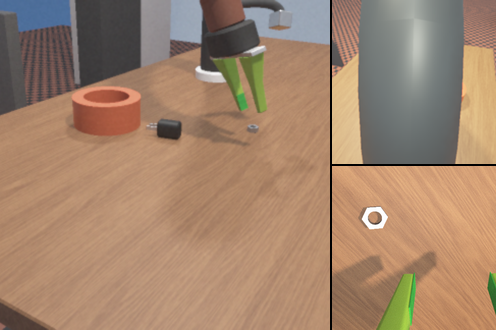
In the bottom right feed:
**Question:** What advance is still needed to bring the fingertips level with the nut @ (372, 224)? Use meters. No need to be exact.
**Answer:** Approximately 0.04 m.

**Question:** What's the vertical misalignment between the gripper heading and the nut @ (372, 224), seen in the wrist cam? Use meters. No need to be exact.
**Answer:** 0.02 m up.

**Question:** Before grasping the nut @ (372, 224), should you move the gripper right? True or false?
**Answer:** False.

